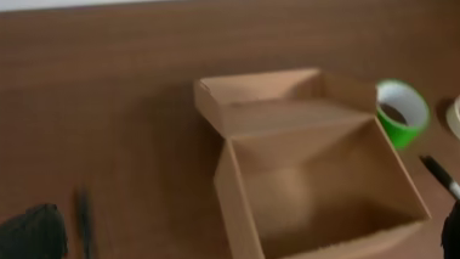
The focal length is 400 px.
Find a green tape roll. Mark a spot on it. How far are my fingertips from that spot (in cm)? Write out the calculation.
Where the fingertips would meet: pixel (256, 223), depth ≈ 9.5 cm
Green tape roll: pixel (397, 95), depth ≈ 61.5 cm
Ahead = object depth - fingertip depth = 61.5 - 9.5 = 52.0 cm
Right of the fingertips ≈ 21.5 cm
Down from the fingertips ≈ -1.5 cm
Straight-line distance = sqrt(ahead^2 + right^2 + down^2) = sqrt(52.0^2 + 21.5^2 + (-1.5)^2) = 56.3 cm
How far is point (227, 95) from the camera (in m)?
0.551
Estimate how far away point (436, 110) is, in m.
0.654
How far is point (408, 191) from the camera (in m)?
0.434
